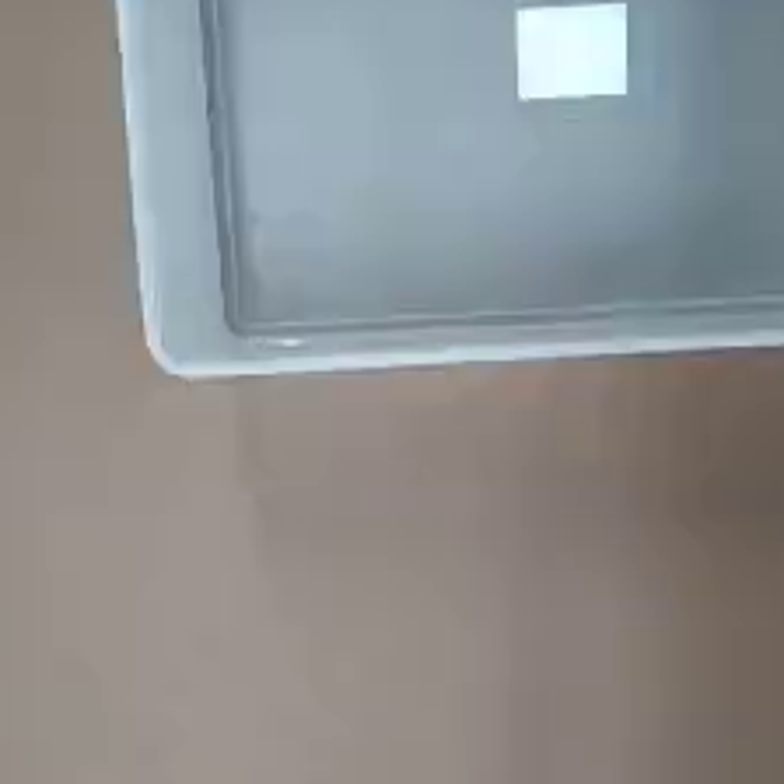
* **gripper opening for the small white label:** 4.5 cm
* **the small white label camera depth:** 56.3 cm
